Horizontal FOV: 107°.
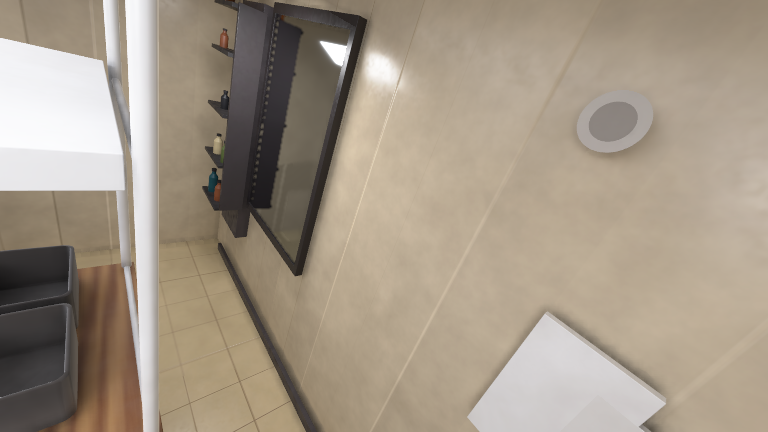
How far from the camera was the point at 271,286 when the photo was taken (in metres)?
2.280

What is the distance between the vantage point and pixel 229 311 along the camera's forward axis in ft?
8.241

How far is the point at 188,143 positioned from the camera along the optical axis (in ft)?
8.664

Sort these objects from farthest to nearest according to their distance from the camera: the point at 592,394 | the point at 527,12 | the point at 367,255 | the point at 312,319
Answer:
1. the point at 312,319
2. the point at 367,255
3. the point at 527,12
4. the point at 592,394

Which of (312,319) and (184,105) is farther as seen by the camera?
(184,105)

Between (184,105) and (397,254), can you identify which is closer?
(397,254)

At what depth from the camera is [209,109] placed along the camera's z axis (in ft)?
8.556

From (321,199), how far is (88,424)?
4.024 feet

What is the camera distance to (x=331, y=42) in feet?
4.700

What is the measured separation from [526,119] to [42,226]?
3504mm

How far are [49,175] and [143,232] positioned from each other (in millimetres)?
109

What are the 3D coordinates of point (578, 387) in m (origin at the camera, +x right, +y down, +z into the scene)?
(0.508, 0.448, 0.747)

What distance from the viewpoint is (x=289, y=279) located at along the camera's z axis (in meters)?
2.042

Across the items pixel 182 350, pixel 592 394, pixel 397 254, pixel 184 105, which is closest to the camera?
pixel 592 394

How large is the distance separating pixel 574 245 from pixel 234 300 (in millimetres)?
2738

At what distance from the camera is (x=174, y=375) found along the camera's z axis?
1.941m

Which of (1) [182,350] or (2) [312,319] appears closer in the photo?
(2) [312,319]

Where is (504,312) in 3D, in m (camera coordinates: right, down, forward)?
(0.393, 0.315, 0.933)

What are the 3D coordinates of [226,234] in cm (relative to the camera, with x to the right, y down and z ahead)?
(-168.0, 19.7, 304.9)

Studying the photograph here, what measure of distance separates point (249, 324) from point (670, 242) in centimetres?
270.8

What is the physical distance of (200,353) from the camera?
2.122 m

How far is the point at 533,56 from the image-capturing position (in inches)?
32.41

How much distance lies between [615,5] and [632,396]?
3.051 ft
